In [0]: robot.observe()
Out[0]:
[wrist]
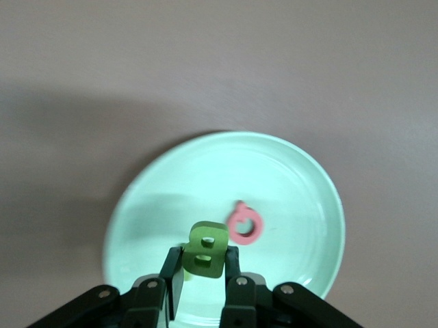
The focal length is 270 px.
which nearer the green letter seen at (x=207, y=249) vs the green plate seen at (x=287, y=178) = The green letter
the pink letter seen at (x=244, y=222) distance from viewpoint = 23 cm
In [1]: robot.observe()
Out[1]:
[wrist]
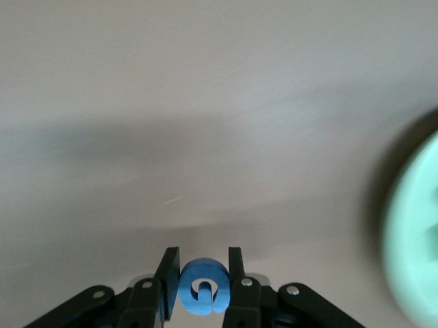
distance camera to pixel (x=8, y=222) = 19 cm
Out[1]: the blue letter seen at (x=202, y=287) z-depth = 14 cm
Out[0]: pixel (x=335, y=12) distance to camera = 22 cm
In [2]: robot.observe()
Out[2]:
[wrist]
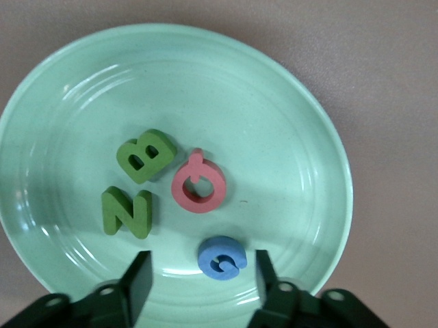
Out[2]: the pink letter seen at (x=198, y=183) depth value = 16 cm
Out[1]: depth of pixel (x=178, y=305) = 21 cm
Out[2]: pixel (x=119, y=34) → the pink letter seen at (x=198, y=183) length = 9 cm
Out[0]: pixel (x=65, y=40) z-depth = 18 cm
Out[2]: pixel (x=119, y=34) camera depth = 11 cm
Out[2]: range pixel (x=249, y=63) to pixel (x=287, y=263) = 12 cm
